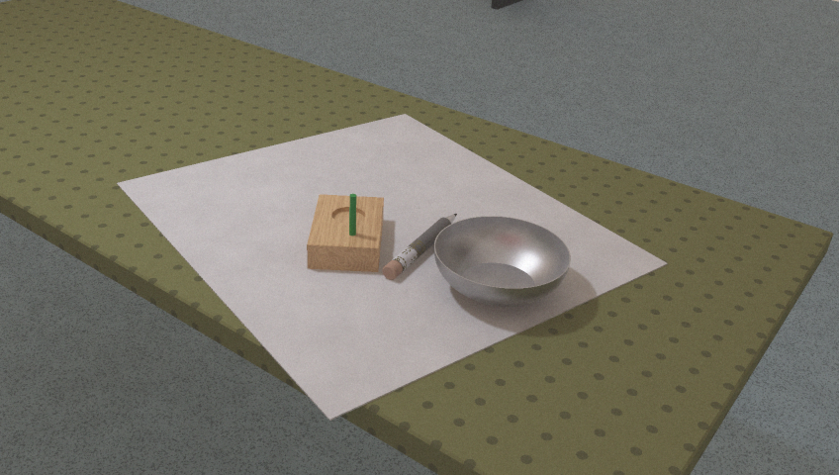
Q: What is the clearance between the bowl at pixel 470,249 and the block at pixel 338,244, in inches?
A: 2.1
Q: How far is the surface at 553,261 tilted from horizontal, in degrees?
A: 54
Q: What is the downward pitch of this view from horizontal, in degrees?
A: 31
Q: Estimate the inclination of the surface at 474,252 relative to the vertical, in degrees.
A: 52
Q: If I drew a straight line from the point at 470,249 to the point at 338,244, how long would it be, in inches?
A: 5.2
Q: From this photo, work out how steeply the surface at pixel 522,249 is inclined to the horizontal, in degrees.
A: 45
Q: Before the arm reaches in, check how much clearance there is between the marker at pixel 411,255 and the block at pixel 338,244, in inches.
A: 0.3
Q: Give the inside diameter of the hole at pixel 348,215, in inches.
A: 1.4
